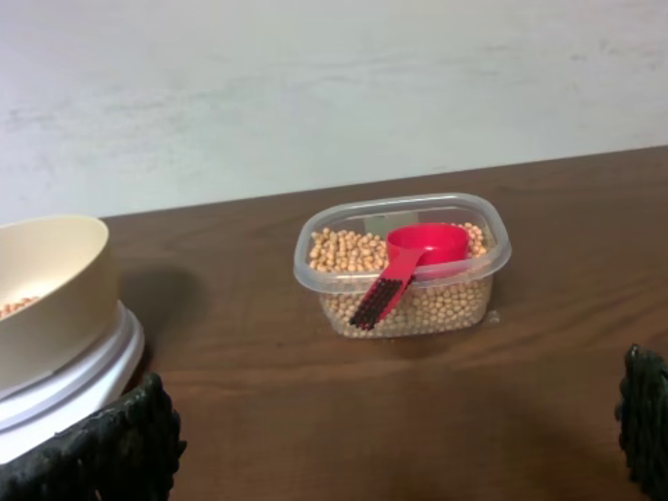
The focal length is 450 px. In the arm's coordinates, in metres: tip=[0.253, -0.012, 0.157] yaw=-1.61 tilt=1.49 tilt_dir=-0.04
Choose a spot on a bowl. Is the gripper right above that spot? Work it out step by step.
Bowl: at (43, 258)
Spot straight below the gripper: below the image
Gap right in the image ≈ -0.297 m
Gap up in the image ≈ 0.259 m
Image right, in the arm's axes = (cos(yaw), sin(yaw)) = (cos(-1.61), sin(-1.61)) = (-0.039, -0.999)
Image up, in the arm's axes = (-sin(yaw), cos(yaw)) = (0.999, -0.039)
Move = gap right × image right + gap up × image up = -0.297 × (-0.039, -0.999) + 0.259 × (0.999, -0.039) = (0.270, 0.287) m
Goal = tip + move = (0.253, -0.012) + (0.270, 0.287) = (0.523, 0.275) m
Distance to move = √(0.270² + 0.287²) = 0.394 m
Lined up (within 0.02 m)? 0.394 ≥ 0.02, so no
